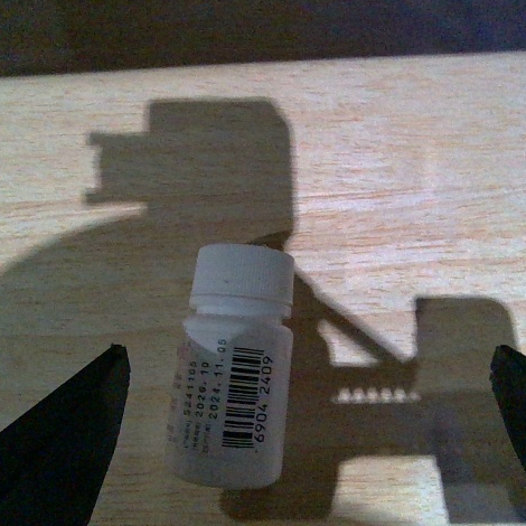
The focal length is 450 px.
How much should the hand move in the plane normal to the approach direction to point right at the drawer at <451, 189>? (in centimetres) Shift 4.7cm to the right and 2.1cm up.
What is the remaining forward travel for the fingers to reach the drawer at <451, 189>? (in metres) It's 0.053m.
